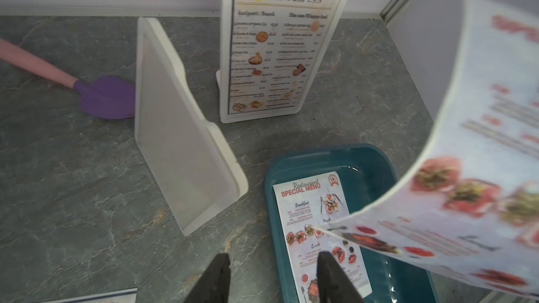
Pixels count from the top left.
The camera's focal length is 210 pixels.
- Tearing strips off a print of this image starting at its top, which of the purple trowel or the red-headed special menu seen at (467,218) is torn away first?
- the purple trowel
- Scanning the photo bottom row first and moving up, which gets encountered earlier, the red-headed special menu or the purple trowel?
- the red-headed special menu
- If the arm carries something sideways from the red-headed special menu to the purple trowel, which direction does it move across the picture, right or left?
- left
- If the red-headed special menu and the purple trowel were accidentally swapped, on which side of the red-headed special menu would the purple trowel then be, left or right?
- right
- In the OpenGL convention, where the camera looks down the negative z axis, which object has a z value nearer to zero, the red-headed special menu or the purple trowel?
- the red-headed special menu
